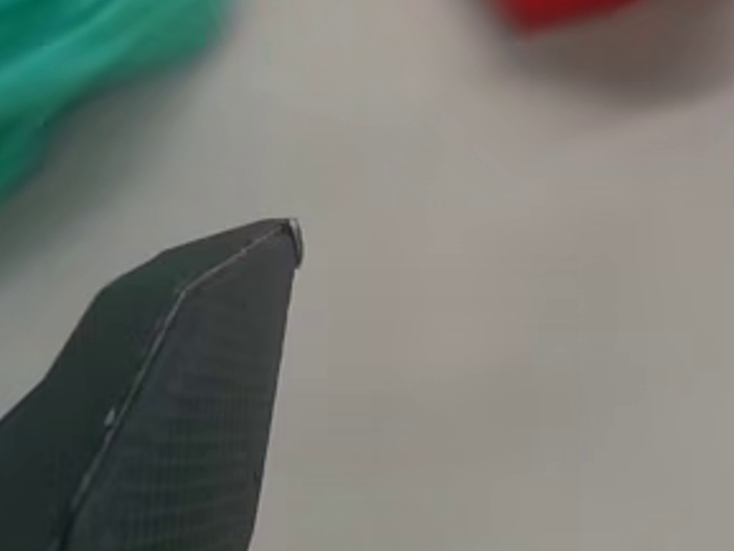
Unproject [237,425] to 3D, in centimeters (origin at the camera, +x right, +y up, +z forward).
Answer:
(-1.0, -1.2, 8.5)

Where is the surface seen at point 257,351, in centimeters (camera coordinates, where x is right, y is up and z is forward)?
(-0.9, -0.6, 9.1)

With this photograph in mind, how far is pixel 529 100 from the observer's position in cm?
20.5

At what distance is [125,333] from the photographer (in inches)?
2.87

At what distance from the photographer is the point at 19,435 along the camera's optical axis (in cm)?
6.7

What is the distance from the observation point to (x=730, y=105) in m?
0.191

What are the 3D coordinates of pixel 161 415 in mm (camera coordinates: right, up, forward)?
(-13, -9, 70)

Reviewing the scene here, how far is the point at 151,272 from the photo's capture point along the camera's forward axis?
0.082 meters

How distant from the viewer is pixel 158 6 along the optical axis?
205 millimetres

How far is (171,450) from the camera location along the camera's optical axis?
0.072 meters

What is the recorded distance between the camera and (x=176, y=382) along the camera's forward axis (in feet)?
0.238

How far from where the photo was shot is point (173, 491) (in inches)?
2.84
